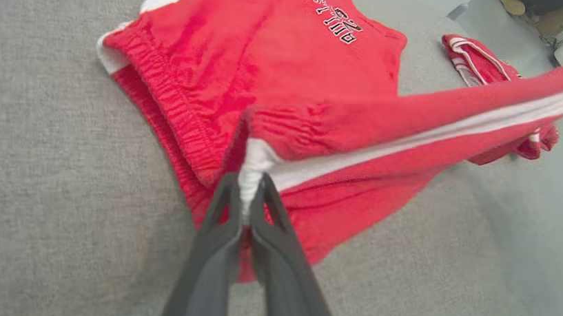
the garment at 263,51 distance to camera	20.1cm
camera-nearest of point 377,249 and point 142,43	point 142,43
closest to lens, point 138,281 or point 340,270	point 138,281
dist point 74,230 to point 229,17	14.7cm
